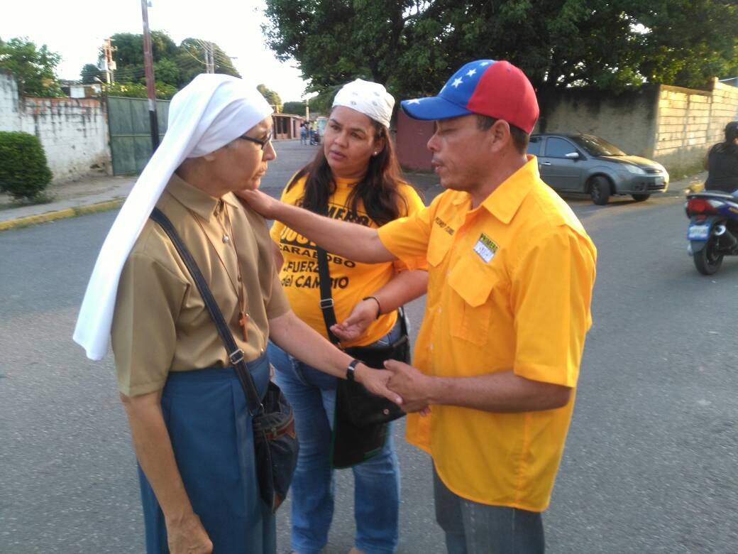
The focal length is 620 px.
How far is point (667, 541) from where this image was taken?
2756mm

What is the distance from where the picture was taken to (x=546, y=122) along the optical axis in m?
18.5

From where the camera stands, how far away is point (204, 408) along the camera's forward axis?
5.34 feet

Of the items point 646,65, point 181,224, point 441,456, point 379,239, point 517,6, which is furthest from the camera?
point 646,65

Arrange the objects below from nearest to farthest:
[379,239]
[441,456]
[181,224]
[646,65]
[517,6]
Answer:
[181,224]
[441,456]
[379,239]
[517,6]
[646,65]

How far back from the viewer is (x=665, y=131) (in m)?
17.8

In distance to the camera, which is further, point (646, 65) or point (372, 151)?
point (646, 65)

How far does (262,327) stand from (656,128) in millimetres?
17703

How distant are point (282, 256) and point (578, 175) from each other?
1227cm

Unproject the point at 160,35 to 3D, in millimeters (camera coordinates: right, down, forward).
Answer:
(-23414, -27163, 69688)

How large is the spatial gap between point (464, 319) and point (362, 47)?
16.1 metres

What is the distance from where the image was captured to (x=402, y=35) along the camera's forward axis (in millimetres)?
16078

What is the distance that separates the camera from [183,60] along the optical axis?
68062mm

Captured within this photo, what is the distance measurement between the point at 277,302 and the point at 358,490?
1.01m

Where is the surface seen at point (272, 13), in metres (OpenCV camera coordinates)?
(-2.88, -7.89, 18.59)

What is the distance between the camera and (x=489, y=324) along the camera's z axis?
65.4 inches

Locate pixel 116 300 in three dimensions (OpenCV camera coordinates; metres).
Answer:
(-0.60, 0.05, 1.46)

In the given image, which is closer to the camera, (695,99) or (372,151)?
(372,151)

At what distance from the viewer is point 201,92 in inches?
61.2

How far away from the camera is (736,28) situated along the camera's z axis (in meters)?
16.2

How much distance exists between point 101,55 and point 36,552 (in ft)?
220

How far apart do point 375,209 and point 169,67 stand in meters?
57.8

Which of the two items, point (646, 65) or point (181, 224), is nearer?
point (181, 224)
